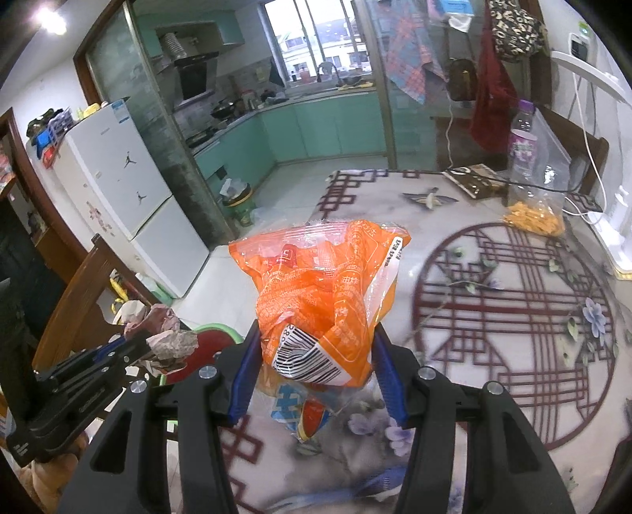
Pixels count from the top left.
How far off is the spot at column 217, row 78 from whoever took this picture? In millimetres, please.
It's 2183 millimetres away.
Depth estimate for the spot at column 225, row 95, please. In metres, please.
The depth is 2.389 metres.
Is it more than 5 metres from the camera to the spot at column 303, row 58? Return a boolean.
False
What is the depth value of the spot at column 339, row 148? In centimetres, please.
Somewhere near 242.1 centimetres.
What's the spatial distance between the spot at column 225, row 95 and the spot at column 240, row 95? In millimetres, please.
About 209 millimetres apart.
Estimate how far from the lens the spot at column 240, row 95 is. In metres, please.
Close to 2.504 metres.
